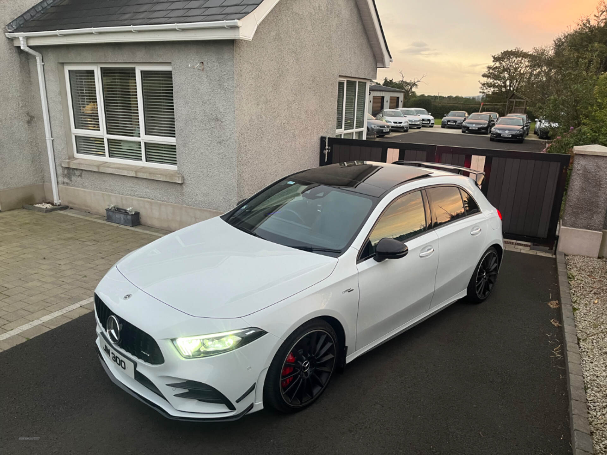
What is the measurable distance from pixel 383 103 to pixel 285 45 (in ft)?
135

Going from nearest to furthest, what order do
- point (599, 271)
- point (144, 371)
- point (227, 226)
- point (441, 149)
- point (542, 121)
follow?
point (144, 371)
point (227, 226)
point (599, 271)
point (441, 149)
point (542, 121)

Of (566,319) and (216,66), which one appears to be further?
(216,66)

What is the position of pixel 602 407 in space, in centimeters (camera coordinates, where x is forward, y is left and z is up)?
(359, -240, -145)

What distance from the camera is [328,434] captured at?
320cm

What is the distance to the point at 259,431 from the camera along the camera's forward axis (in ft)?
10.6

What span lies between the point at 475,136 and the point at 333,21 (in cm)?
2859

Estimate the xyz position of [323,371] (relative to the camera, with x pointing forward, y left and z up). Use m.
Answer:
(3.49, -0.16, -1.12)

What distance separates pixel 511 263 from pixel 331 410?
4.67m

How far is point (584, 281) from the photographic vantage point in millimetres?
6180

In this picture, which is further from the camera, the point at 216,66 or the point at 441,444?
the point at 216,66

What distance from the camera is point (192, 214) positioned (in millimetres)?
7645

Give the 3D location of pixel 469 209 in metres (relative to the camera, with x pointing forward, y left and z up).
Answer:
(5.07, -1.87, 0.20)

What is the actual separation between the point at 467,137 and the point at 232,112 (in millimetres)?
29819

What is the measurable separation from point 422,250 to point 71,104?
7686 mm

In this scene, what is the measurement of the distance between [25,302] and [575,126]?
15.4 meters

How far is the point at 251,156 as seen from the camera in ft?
23.8

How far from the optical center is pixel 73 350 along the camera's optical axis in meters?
4.21

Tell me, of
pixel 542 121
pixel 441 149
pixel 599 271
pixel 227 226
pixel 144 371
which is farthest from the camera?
pixel 542 121

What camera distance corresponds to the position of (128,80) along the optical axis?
311 inches

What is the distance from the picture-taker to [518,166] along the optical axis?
748cm

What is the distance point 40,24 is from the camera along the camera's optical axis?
8289 millimetres

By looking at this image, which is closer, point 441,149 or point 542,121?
point 441,149
